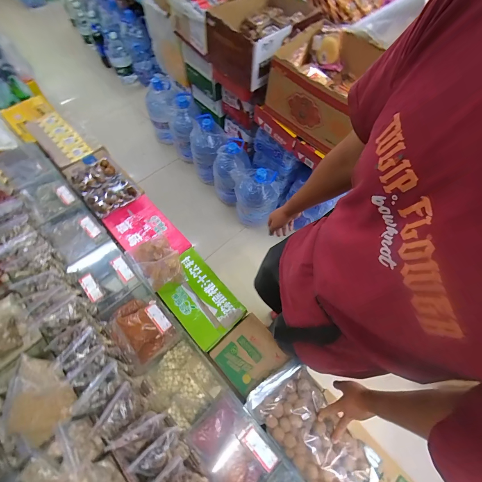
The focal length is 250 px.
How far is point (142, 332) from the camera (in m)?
0.717
